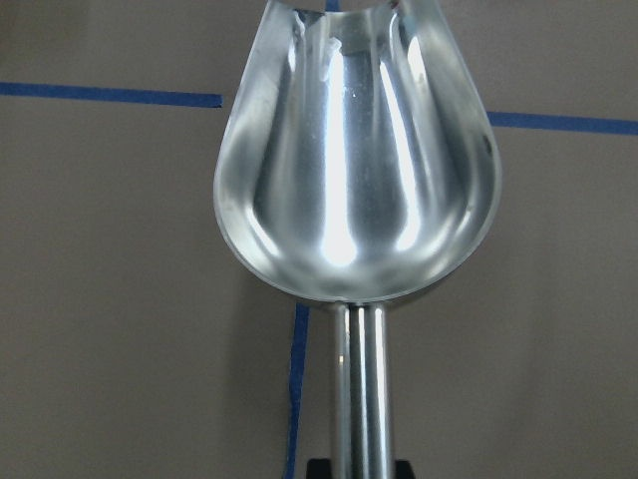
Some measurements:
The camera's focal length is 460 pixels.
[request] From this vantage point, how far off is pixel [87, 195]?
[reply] 0.328 m
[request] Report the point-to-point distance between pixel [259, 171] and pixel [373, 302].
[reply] 0.084 m
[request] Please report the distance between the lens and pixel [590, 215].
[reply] 0.306 m
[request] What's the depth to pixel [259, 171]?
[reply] 0.197 m
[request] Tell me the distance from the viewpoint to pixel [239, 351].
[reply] 0.315 m
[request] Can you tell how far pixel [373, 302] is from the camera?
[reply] 0.143 m
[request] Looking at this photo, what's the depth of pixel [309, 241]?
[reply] 0.185 m
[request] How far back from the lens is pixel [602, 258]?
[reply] 0.303 m
